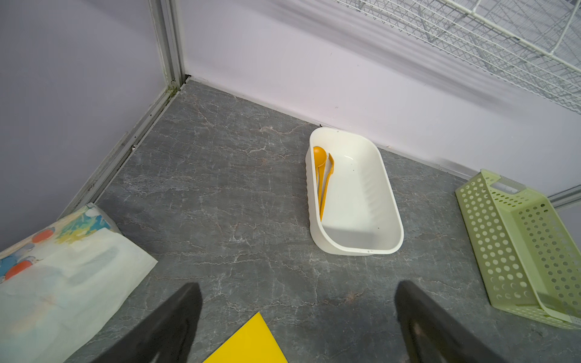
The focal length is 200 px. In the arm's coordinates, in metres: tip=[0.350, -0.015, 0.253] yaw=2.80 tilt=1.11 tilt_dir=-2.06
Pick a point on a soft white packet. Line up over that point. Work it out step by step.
Soft white packet: at (63, 276)
Going straight down, the gripper lands at: (240, 323)
Offset right in the picture ≈ -0.186 m
Offset up in the picture ≈ 0.035 m
Picture right, in the arm's axes = (cos(yaw), sin(yaw)) = (cos(2.80), sin(2.80)) = (-0.942, 0.335)
Picture up, in the arm's axes = (-sin(yaw), cos(yaw)) = (-0.335, -0.942)
Move = offset right · picture right + offset up · picture up = -0.186 · (-0.942, 0.335) + 0.035 · (-0.335, -0.942) = (0.163, -0.095) m
Goal = tip + move = (0.350, -0.015) + (0.163, -0.095) = (0.513, -0.110) m
Distance to move = √(0.163² + (-0.095)²) = 0.189 m
Lined up before moving (within 0.02 m)? 0.189 ≥ 0.02, so no
